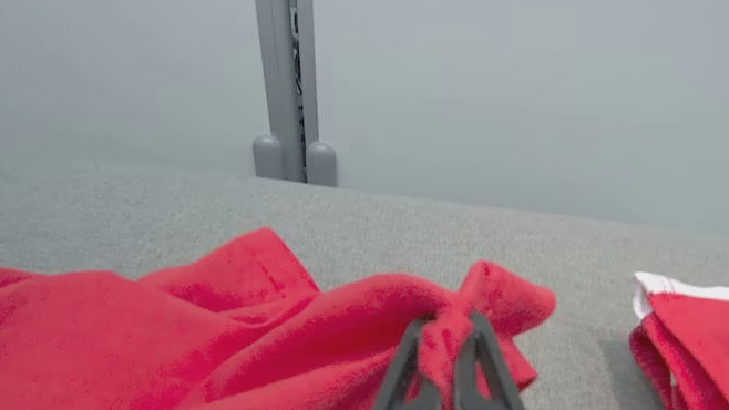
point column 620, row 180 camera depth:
728mm
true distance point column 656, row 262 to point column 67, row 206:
396mm
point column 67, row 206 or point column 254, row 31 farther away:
point column 254, row 31
